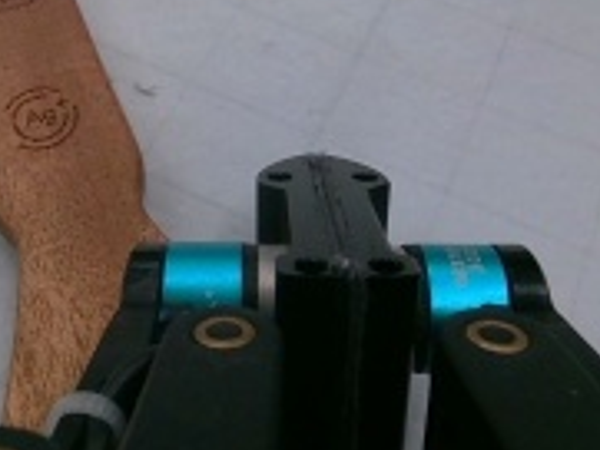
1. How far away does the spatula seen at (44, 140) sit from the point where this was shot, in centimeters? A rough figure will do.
11cm, roughly.
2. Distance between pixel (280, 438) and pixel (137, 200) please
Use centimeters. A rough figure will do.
Close to 6cm.
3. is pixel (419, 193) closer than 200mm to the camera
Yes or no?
yes
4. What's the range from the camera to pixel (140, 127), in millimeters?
121mm or so.
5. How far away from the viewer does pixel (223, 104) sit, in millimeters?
Depth: 125mm.
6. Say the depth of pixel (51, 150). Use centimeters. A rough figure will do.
Around 11cm.
